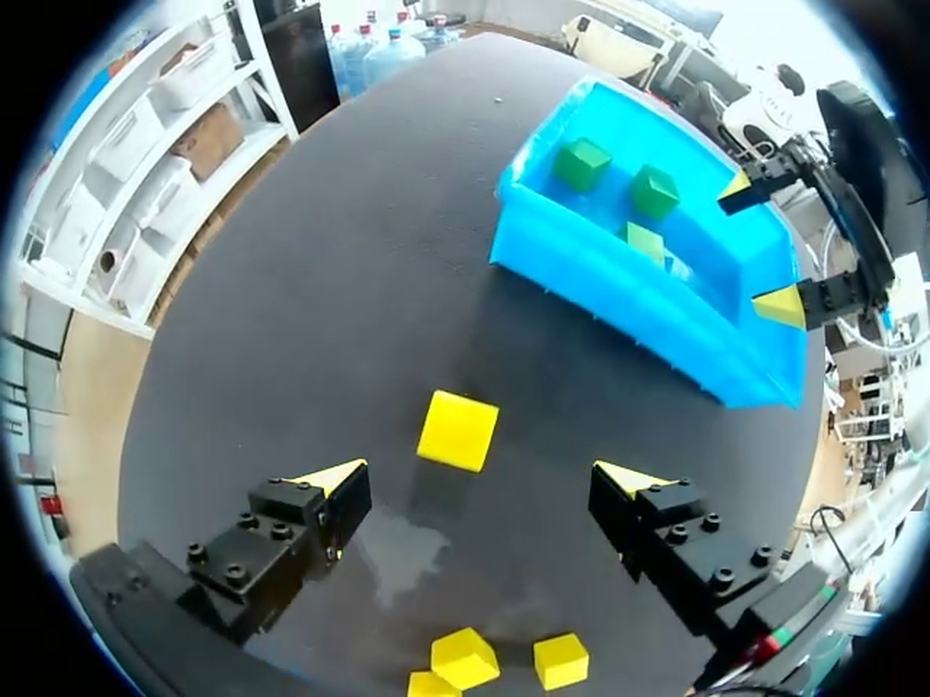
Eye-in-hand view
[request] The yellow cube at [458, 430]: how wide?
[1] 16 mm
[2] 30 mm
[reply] 2
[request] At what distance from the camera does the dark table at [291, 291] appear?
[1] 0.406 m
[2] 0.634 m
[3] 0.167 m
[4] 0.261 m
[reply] 3
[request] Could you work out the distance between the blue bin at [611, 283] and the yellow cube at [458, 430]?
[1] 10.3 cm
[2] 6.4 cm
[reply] 1
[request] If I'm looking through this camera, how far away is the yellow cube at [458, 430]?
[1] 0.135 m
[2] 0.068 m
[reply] 1
